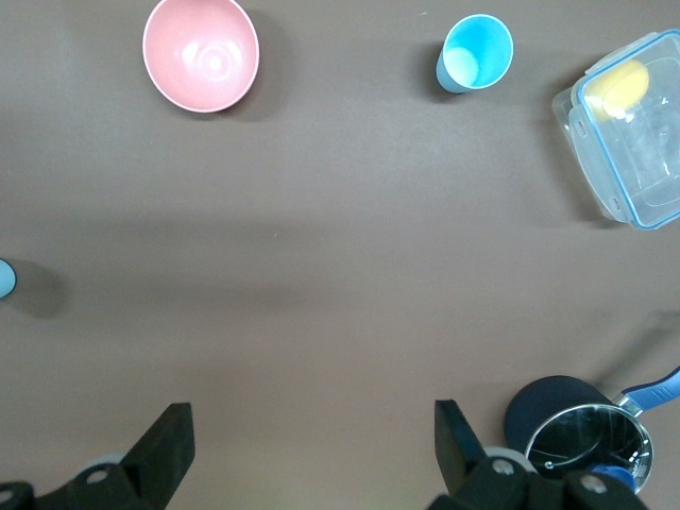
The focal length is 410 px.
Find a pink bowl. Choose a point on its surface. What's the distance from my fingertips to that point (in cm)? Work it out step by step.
Where the fingertips would meet: pixel (315, 406), depth ~ 16.4 cm
Pink bowl: pixel (199, 45), depth ~ 50.3 cm
Forward = object depth - fingertip depth = 50.3 - 16.4 = 33.9 cm
Right of the fingertips ~ -16.6 cm
Down from the fingertips ~ -32.1 cm
Total distance = sqrt(forward**2 + right**2 + down**2) = sqrt(33.9**2 + (-16.6)**2 + (-32.1)**2) = 49.5 cm
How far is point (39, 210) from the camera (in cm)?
55.9
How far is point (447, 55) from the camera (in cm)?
51.0
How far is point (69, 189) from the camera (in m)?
0.55
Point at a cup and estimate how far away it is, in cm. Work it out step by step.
Position in the image: (7, 278)
Edge pixels: (7, 264), (7, 293)
Size in pixels = 293 - 264 = 29 px
Real size ~ 4.1 cm
Distance = focal length * real size / size in pixels = 410 * 4.1 / 29 = 58.0 cm
